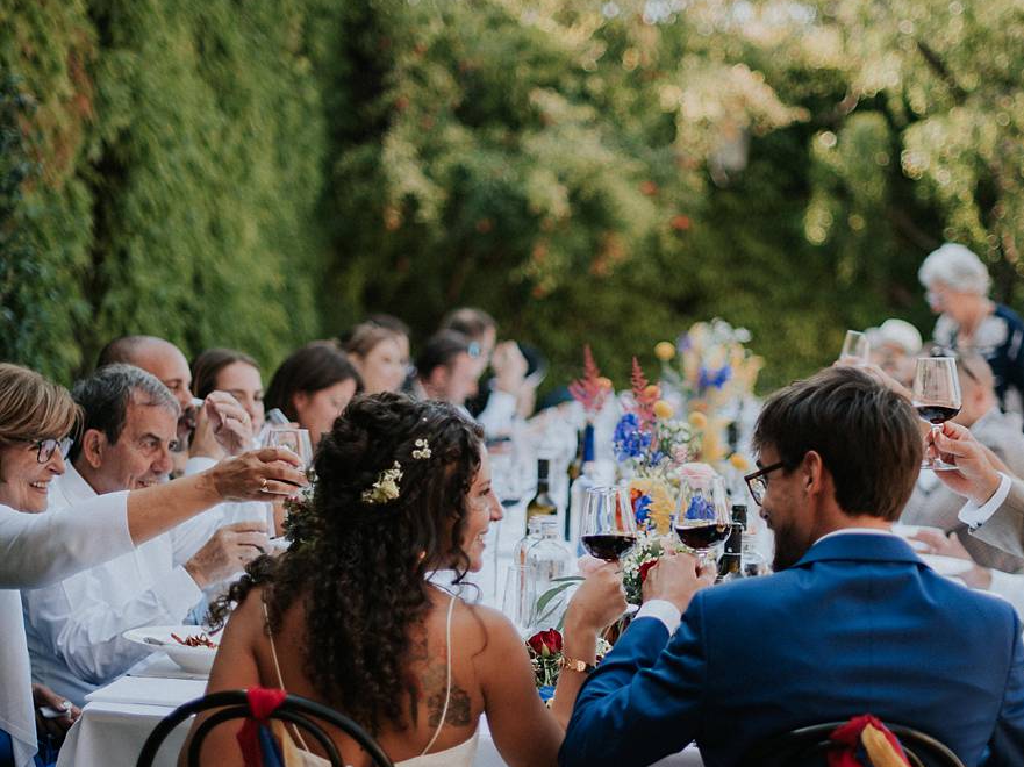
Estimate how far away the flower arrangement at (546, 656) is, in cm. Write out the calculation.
Edge pixels: (540, 630), (554, 686)
Physical size ~ 10.7 cm
Size in the image = sqrt((554 - 540)**2 + (686 - 630)**2) = 58 px
Focal length ~ 1620 px
Depth = focal length * physical size / size in the image = 1620 * 10.7 / 58 = 298.9 cm
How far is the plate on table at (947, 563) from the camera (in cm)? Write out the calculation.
Edge pixels: (917, 554), (972, 566)
Physical size ~ 14.2 cm
Size in the image = sqrt((972 - 917)**2 + (566 - 554)**2) = 56 px
Depth = focal length * physical size / size in the image = 1620 * 14.2 / 56 = 410.8 cm
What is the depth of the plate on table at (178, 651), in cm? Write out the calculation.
Edge pixels: (124, 633), (219, 644)
Physical size ~ 17.5 cm
Size in the image = sqrt((219 - 124)**2 + (644 - 633)**2) = 96 px
Depth = focal length * physical size / size in the image = 1620 * 17.5 / 96 = 295.3 cm
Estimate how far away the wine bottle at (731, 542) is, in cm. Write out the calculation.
Edge pixels: (736, 504), (728, 576)
Physical size ~ 16.0 cm
Size in the image = sqrt((736 - 728)**2 + (576 - 504)**2) = 72 px
Depth = focal length * physical size / size in the image = 1620 * 16.0 / 72 = 360.0 cm
